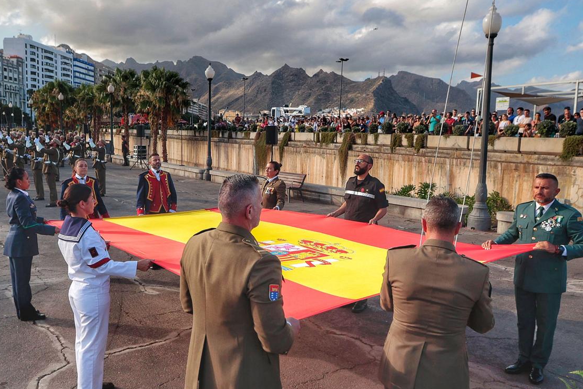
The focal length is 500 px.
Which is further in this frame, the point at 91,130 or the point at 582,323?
the point at 91,130

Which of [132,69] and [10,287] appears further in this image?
[132,69]

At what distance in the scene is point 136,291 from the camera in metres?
7.67

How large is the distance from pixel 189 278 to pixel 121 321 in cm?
414

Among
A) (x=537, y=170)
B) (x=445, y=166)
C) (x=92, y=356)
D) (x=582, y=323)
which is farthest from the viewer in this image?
(x=445, y=166)

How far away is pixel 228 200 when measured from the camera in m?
2.69

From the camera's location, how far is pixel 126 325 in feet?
20.7

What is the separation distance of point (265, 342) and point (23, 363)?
12.5ft

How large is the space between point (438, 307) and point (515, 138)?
1522cm

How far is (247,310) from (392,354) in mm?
988

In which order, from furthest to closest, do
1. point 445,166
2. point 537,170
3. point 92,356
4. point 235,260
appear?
1. point 445,166
2. point 537,170
3. point 92,356
4. point 235,260

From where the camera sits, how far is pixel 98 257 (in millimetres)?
4196

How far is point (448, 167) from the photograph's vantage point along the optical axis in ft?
61.2

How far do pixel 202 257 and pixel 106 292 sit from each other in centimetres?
209

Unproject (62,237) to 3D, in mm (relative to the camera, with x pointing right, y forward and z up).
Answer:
(-2037, 4271, -380)

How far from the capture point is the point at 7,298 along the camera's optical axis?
700 cm

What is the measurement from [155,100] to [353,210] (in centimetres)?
3012

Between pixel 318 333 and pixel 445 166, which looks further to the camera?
pixel 445 166

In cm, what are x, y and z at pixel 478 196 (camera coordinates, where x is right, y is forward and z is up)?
(495, 1390, -9)

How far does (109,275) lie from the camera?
434 cm

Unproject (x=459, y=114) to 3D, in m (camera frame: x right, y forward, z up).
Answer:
(7.14, 22.43, 3.40)

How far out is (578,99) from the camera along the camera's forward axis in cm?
2113

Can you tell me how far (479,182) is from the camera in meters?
14.5
